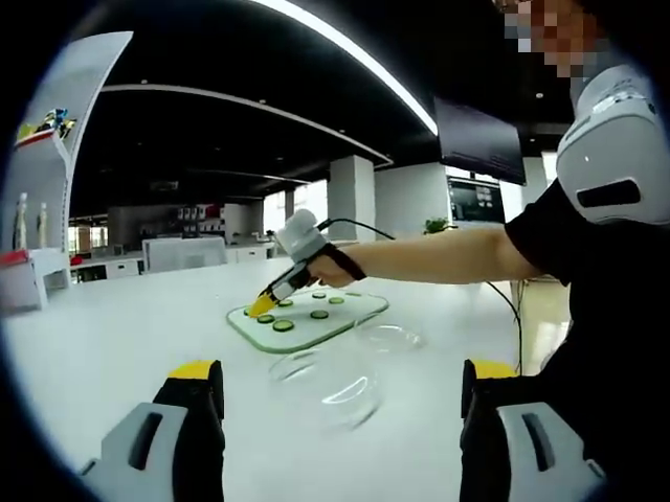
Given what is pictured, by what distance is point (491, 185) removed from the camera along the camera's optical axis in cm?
91.5

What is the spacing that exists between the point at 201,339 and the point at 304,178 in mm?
5839

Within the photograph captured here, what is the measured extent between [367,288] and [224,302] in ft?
1.200

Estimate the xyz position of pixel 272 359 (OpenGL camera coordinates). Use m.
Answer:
(-0.084, -0.127, -0.240)

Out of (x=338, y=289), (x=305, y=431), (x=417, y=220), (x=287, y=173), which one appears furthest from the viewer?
(x=287, y=173)

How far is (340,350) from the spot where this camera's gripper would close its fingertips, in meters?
0.161

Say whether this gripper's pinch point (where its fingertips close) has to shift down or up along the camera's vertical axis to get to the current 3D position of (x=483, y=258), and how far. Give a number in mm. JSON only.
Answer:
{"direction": "up", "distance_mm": 45}

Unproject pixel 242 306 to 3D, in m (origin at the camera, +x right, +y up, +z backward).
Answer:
(-0.202, -0.105, -0.409)

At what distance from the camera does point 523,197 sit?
318.8cm

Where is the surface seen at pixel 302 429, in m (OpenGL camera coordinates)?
(-0.032, -0.138, -0.134)

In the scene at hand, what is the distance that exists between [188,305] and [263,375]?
12.72 inches

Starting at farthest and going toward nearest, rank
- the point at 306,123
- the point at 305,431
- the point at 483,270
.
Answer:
the point at 306,123 > the point at 483,270 > the point at 305,431

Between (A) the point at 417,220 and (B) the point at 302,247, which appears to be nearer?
(B) the point at 302,247

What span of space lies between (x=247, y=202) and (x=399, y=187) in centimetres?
417.4

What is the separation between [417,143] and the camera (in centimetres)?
411.9

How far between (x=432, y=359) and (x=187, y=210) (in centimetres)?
600.1

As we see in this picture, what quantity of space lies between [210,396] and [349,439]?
118 millimetres

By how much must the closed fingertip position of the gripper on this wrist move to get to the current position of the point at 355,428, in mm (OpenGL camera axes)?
(13, -87, -11)

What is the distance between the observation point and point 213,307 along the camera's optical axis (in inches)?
15.82

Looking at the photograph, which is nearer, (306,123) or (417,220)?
(306,123)

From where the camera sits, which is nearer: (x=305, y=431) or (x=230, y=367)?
(x=305, y=431)

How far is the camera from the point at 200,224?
4826 mm

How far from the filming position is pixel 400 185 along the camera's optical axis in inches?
200.61

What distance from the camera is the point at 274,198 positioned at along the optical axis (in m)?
5.928

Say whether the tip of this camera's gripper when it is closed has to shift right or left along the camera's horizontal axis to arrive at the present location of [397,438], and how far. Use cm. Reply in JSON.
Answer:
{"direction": "right", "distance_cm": 4.4}

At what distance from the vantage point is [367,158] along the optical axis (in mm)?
4883

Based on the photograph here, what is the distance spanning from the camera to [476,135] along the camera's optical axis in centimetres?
78.6
